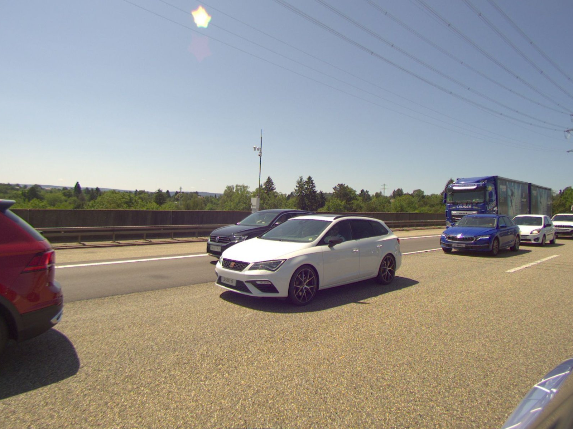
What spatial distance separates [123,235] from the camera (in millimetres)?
15576

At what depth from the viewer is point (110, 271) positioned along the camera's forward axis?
8207 millimetres

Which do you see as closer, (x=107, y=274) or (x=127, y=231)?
(x=107, y=274)

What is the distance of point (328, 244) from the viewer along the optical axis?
627 cm

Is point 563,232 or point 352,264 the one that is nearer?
point 352,264

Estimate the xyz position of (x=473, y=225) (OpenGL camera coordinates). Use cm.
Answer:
(691, -40, -1379)

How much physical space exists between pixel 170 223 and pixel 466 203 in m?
18.7

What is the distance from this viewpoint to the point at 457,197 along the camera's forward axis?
25.6 m

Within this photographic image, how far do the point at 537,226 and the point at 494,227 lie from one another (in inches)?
237

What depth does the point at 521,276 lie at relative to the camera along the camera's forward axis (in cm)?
890

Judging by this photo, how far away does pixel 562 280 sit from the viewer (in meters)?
8.40

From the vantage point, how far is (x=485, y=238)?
12.9 m

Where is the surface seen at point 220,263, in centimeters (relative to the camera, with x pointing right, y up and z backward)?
(-115, -81, -608)

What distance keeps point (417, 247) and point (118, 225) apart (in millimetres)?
13016

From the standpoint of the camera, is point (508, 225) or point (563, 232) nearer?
point (508, 225)

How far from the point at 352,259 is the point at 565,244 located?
1676cm

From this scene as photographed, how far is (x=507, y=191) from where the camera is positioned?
1008 inches

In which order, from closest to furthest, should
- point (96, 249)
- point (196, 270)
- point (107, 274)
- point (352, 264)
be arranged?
point (352, 264) → point (107, 274) → point (196, 270) → point (96, 249)

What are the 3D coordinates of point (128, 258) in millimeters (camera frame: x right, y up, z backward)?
(-4818, -1292, -10461)

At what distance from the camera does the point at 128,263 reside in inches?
373

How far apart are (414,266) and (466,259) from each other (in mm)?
2771

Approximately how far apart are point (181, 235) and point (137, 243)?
10.7 feet

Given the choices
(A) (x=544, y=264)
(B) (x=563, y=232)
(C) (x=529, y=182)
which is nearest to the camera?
(A) (x=544, y=264)
